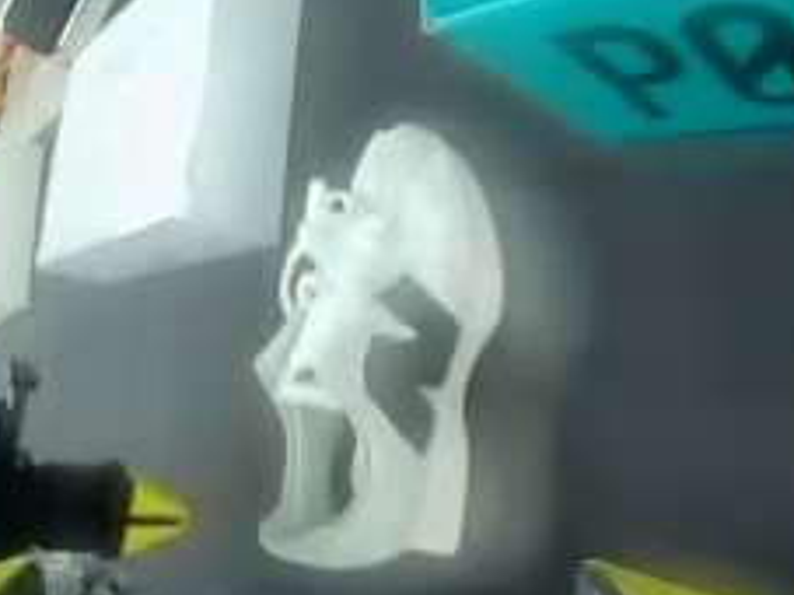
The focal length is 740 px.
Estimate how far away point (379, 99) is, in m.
0.572
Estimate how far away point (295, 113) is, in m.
0.661
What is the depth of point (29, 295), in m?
1.210
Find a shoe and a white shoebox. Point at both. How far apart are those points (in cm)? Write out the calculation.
Shoe: at (393, 278), depth ≈ 43.8 cm
White shoebox: at (183, 89), depth ≈ 62.9 cm
Gap in the image plane ≈ 24.0 cm
Depth gap = 62.9 - 43.8 = 19.1 cm
Total distance = sqrt(gap in the image plane^2 + depth gap^2) = sqrt(24.0^2 + 19.1^2) = 30.7 cm
